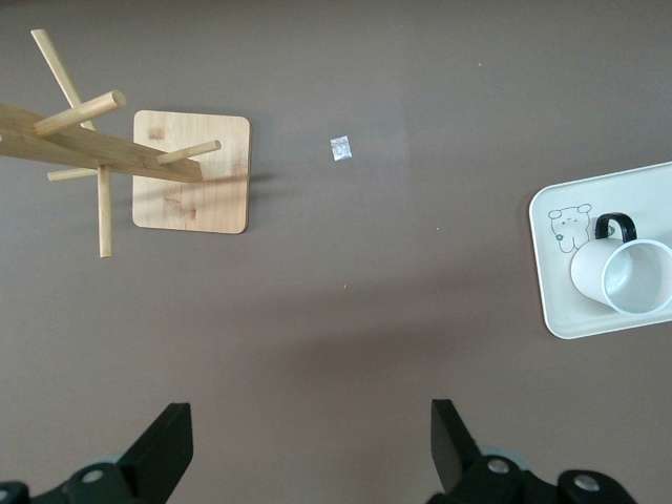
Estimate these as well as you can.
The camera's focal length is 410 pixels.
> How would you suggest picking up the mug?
Grip it gently by its black handle and lift it straight up so it doesn't knock against the tray.
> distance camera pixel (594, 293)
53.8cm
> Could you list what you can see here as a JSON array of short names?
["wooden stand with pegs", "white tray", "white mug with black handle", "small shiny square", "two black gripper fingers"]
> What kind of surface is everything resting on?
A plain grey-brown surface
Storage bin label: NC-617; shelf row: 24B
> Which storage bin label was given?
The storage bin label is NC-617.
